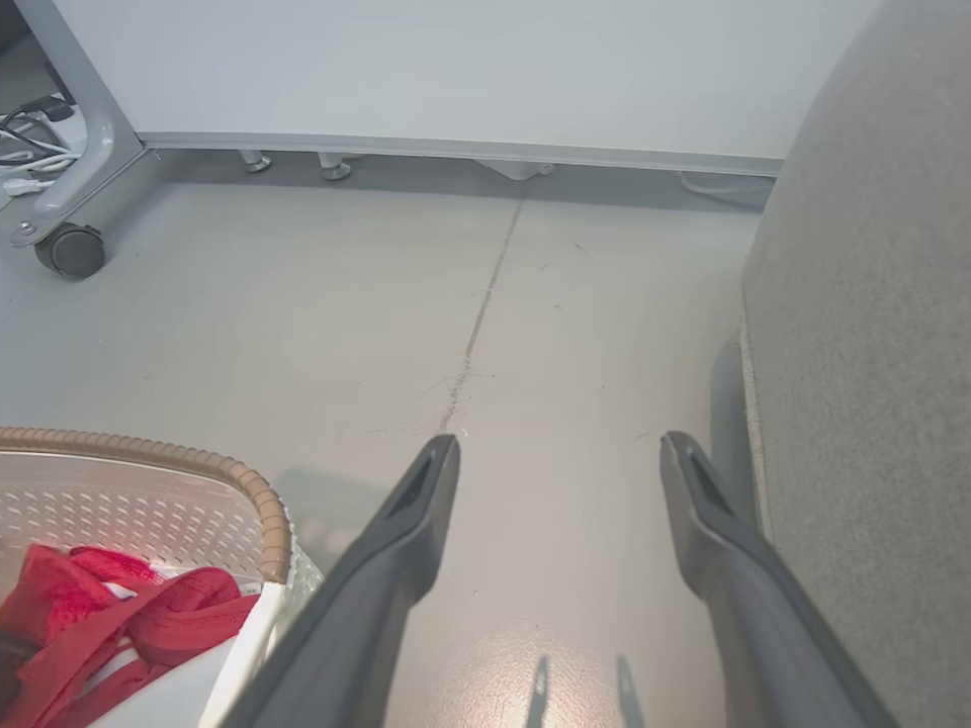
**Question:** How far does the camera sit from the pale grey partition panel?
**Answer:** 49.6 cm.

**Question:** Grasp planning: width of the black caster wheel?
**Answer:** 6.1 cm.

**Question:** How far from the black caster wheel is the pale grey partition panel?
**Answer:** 45.9 cm.

